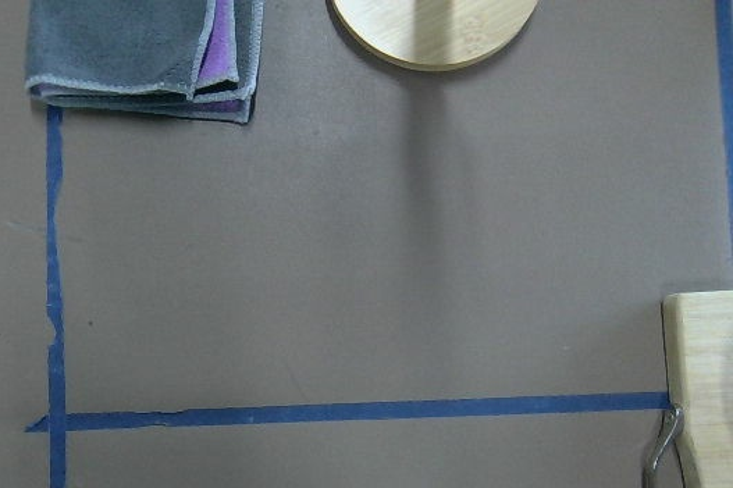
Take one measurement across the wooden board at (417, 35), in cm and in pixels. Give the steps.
Real span ≈ 9.3 cm
Edge pixels: (353, 35), (515, 35)
Apparent span = 515 − 353 = 162 px
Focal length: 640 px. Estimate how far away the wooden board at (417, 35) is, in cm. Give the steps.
Distance from the camera = focal length × real span / apparent span = 640 × 9.3 / 162 = 36.7 cm
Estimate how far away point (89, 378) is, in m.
0.378
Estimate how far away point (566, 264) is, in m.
0.376
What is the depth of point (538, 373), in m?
0.373
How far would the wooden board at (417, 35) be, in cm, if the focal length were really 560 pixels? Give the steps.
Distance from the camera = focal length × real span / apparent span = 560 × 9.3 / 162 = 32.1 cm
